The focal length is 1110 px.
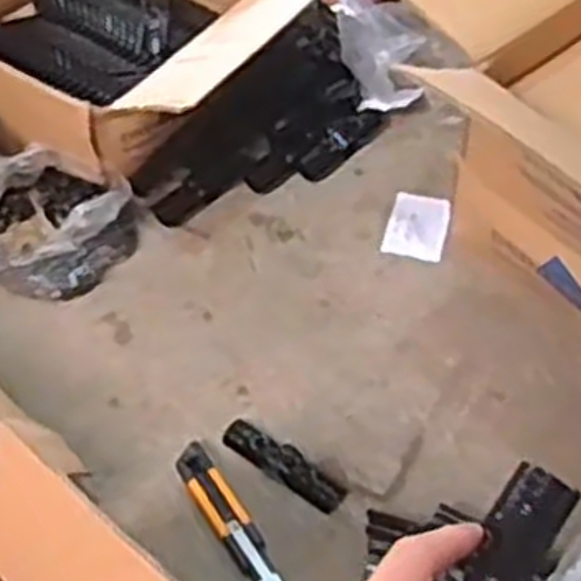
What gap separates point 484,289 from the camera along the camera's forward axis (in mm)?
1183

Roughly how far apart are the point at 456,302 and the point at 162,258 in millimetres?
323

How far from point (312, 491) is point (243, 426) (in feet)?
0.326

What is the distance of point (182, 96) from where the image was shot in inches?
44.22

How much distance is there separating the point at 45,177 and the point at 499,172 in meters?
0.523

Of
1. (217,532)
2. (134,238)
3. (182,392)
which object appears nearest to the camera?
(217,532)

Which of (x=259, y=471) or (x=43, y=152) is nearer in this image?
(x=259, y=471)

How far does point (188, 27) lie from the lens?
1.402m

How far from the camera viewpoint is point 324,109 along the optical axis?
4.293ft

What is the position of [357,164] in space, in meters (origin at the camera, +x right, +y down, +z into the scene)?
(0.079, -0.149, 1.311)

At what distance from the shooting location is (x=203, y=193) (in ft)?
4.207

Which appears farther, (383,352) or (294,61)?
(294,61)

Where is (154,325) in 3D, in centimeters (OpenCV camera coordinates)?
(-14.0, 3.6, 116.7)

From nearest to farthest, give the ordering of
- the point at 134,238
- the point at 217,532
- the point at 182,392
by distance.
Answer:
the point at 217,532 < the point at 182,392 < the point at 134,238

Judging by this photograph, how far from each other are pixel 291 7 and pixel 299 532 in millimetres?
576

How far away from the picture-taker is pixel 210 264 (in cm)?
122.5

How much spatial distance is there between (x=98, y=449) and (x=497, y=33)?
0.553 meters

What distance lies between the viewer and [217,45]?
47.19 inches

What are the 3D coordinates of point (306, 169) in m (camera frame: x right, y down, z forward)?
(0.019, -0.142, 1.301)

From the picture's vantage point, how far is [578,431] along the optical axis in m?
1.065

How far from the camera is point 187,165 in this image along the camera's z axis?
1.312 m

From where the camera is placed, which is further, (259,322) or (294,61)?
(294,61)

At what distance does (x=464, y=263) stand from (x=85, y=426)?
431 mm
